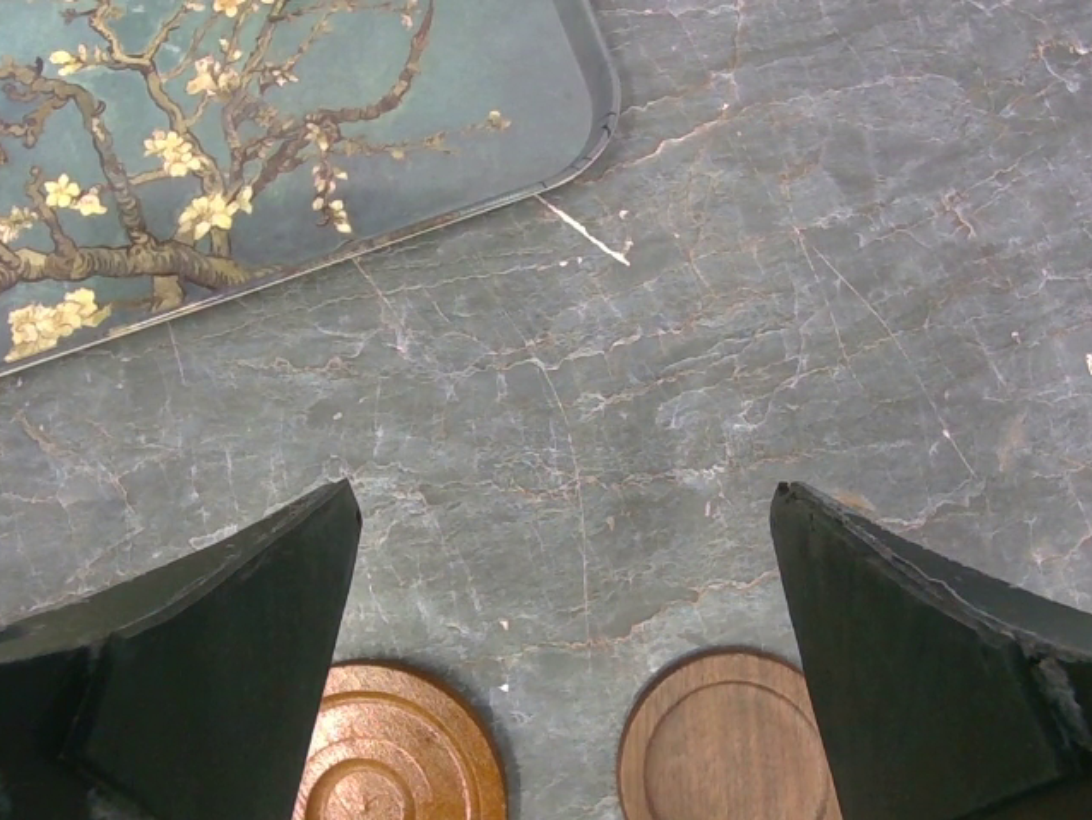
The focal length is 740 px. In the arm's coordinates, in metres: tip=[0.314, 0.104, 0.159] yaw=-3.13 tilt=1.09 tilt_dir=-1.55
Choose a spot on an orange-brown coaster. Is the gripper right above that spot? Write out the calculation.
Orange-brown coaster: at (399, 760)
Going straight down, the gripper lands at: (571, 532)
Offset right in the image ≈ -0.064 m
Offset up in the image ≈ -0.085 m
Image right, in the arm's axes = (cos(yaw), sin(yaw)) = (cos(-3.13), sin(-3.13)) = (-1.000, -0.012)
Image up, in the arm's axes = (-sin(yaw), cos(yaw)) = (0.012, -1.000)
Move = offset right · image right + offset up · image up = -0.064 · (-1.000, -0.012) + (-0.085) · (0.012, -1.000) = (0.063, 0.086) m
Target = tip + move = (0.314, 0.104) + (0.063, 0.086) = (0.377, 0.190) m
Length of the move = √(0.063² + 0.086²) = 0.107 m
Lined up (within 0.02 m)? 0.107 ≥ 0.02, so no
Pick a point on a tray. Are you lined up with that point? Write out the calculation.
Tray: at (127, 158)
Going straight down, the gripper lands at: (571, 532)
Offset right in the image ≈ -0.193 m
Offset up in the image ≈ 0.160 m
Image right, in the arm's axes = (cos(yaw), sin(yaw)) = (cos(-3.13), sin(-3.13)) = (-1.000, -0.012)
Image up, in the arm's axes = (-sin(yaw), cos(yaw)) = (0.012, -1.000)
Move = offset right · image right + offset up · image up = -0.193 · (-1.000, -0.012) + 0.160 · (0.012, -1.000) = (0.195, -0.158) m
Target = tip + move = (0.314, 0.104) + (0.195, -0.158) = (0.509, -0.054) m
Length of the move = √(0.195² + (-0.158)²) = 0.251 m
Lined up (within 0.02 m)? 0.251 ≥ 0.02, so no
